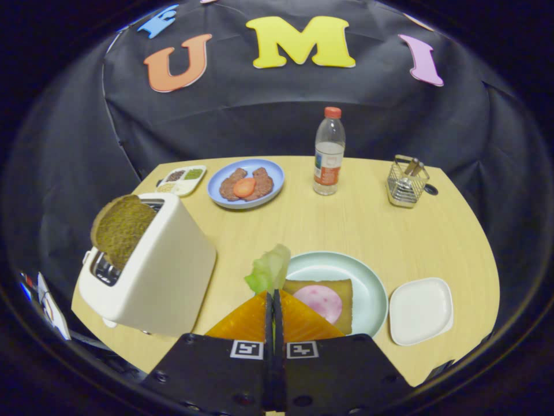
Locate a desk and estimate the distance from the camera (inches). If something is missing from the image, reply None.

column 365, row 225, 14.5 inches

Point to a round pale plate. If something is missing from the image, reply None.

column 371, row 289

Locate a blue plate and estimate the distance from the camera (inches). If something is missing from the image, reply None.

column 246, row 182, 18.6 inches

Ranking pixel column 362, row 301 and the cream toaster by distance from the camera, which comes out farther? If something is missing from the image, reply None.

pixel column 362, row 301

